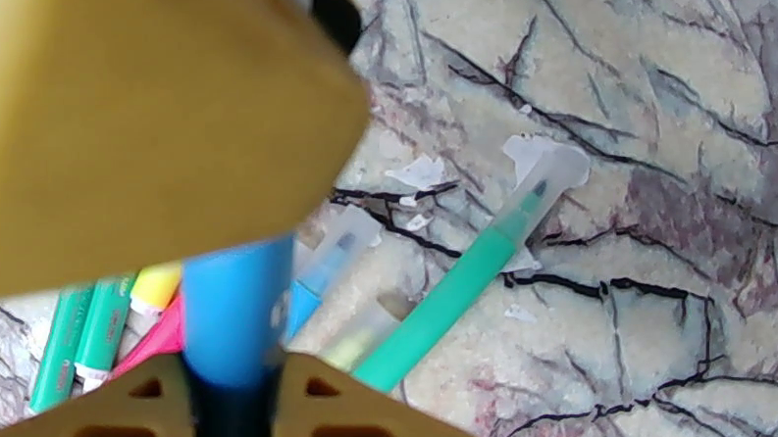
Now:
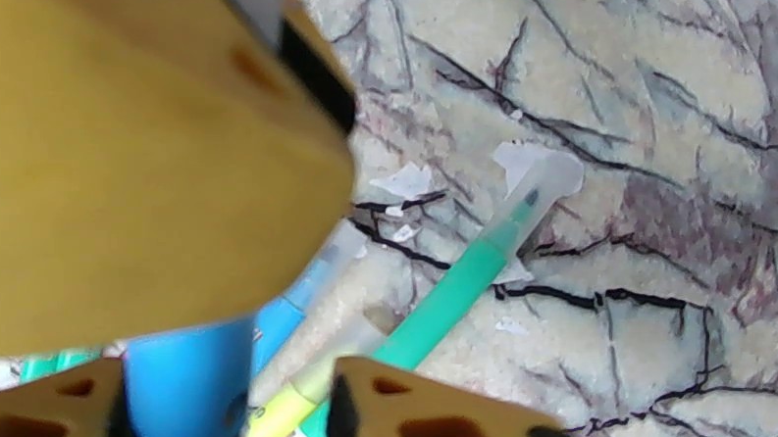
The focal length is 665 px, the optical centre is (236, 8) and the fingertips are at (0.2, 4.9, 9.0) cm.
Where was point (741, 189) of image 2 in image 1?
[741, 184]
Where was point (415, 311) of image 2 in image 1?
[427, 297]
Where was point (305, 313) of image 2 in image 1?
[321, 299]
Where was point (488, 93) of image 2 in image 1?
[498, 88]
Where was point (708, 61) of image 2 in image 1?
[710, 59]
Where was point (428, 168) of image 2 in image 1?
[440, 159]
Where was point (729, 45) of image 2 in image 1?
[730, 45]
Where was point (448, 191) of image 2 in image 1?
[460, 182]
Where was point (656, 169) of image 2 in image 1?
[660, 164]
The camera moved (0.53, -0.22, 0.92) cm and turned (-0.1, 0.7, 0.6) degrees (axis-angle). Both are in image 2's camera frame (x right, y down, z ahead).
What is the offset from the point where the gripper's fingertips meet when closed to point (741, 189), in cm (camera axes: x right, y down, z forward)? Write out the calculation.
In image 1: (741, 184)
Lens distortion: too large to triangulate
Estimated depth ≈ 18.8 cm
Right of the camera ≈ 19.6 cm
Down from the camera ≈ 7.0 cm
From the fingertips = (right, down, depth) - fingertips = (19.6, 7.0, 18.8) - (0.2, 4.9, 9.0) = (19.4, 2.1, 9.8) cm
Between the fingers? no
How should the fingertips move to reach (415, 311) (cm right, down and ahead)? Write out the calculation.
In image 1: (427, 297)
Lens distortion: too large to triangulate
Estimated depth ≈ 20.1 cm
Right of the camera ≈ 6.1 cm
Down from the camera ≈ 10.3 cm
From the fingertips = (right, down, depth) - fingertips = (6.1, 10.3, 20.1) - (0.2, 4.9, 9.0) = (5.9, 5.4, 11.1) cm
Between the fingers? no
